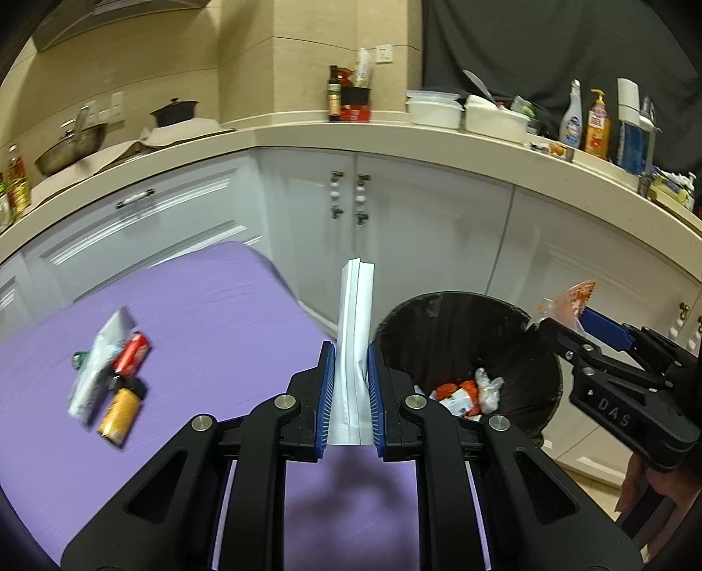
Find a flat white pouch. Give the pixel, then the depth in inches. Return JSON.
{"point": [354, 333], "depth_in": 4.9}
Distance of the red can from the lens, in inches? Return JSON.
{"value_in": 7.6}
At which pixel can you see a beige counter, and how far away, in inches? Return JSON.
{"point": [351, 131], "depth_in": 19.5}
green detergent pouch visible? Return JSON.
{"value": false}
